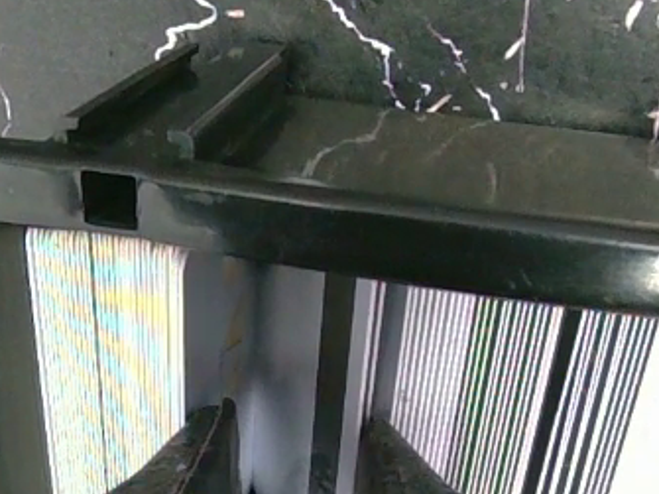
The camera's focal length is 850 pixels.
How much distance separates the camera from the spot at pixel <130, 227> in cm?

10 centimeters

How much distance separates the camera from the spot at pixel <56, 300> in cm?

12 centimeters

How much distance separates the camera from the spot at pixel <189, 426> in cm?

13 centimeters

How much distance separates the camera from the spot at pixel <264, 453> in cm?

15 centimeters

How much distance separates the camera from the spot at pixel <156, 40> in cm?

17 centimeters

